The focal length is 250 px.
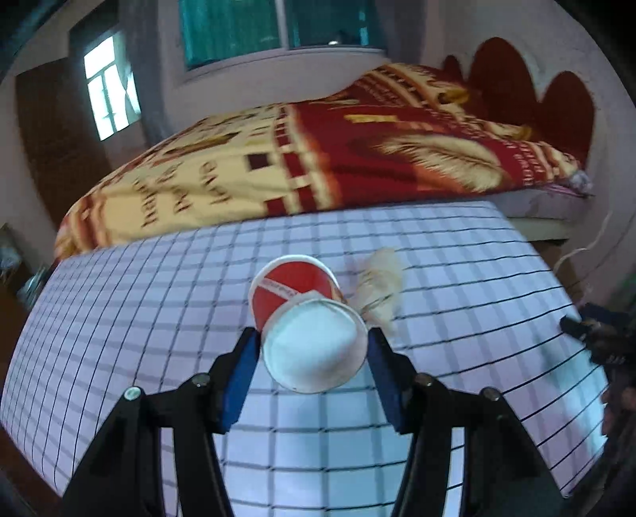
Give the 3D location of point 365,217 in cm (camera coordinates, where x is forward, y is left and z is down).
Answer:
(40.7, -9.3, -9.3)

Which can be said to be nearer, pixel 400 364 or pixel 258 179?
pixel 400 364

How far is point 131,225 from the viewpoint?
17.80 inches

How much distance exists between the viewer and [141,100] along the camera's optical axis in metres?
1.15

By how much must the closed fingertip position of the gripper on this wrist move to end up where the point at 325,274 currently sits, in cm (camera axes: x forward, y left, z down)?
(0.6, -0.8, -3.3)

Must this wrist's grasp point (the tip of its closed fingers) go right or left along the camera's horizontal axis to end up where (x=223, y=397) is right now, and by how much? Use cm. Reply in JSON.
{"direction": "left", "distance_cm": 2.9}

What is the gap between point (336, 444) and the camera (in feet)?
0.56

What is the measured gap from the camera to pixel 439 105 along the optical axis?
0.89 m

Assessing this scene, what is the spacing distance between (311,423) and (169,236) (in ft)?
1.42

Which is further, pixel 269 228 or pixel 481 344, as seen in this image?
pixel 269 228

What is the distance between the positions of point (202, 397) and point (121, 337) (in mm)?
317

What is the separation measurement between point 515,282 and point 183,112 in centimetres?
214.4

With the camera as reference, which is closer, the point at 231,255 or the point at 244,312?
the point at 244,312

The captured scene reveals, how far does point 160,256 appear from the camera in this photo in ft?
1.28

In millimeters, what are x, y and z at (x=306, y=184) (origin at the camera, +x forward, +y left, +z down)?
(435, 9, -163)

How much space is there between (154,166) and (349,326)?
0.64 metres

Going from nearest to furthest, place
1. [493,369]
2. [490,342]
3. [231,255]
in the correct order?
1. [493,369]
2. [490,342]
3. [231,255]

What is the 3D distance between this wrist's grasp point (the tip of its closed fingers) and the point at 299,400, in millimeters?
115

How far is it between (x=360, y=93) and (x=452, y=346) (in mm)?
1545

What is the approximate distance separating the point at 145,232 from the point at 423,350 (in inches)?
22.40

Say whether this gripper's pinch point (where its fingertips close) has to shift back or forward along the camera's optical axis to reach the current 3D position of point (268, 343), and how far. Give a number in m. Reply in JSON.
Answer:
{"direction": "back", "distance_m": 0.024}

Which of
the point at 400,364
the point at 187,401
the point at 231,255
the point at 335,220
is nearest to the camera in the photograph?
the point at 187,401

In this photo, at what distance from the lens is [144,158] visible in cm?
70.0

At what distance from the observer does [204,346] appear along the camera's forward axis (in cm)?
25.5

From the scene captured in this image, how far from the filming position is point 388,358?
0.09 metres

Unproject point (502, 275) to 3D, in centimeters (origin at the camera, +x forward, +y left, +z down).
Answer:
(27.5, -27.9, 0.6)

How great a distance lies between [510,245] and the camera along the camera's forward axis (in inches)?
12.45
